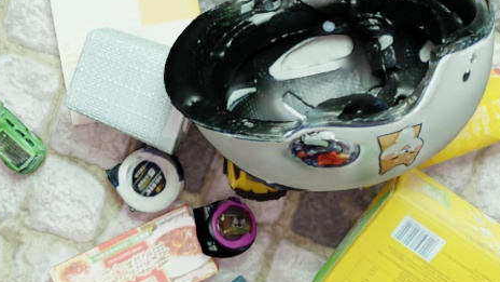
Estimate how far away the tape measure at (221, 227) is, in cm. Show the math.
Edge pixels: (195, 227), (256, 227)
Real size ≈ 5.9 cm
Size in pixels = 256 − 195 = 61 px
Focal length ≈ 990 px
Distance = focal length × real size / size in pixels = 990 × 5.9 / 61 = 95.8 cm
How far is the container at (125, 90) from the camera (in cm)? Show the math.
Edge pixels: (68, 85), (185, 127)
Real size ≈ 11.8 cm
Size in pixels = √((185 − 68)² + (127 − 85)²) = 124 px
Distance = focal length × real size / size in pixels = 990 × 11.8 / 124 = 94.2 cm
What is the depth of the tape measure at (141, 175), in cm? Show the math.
Edge pixels: (122, 200), (177, 159)
Real size ≈ 6.7 cm
Size in pixels = √((177 − 122)² + (200 − 159)²) = 69 px
Distance = focal length × real size / size in pixels = 990 × 6.7 / 69 = 96.1 cm
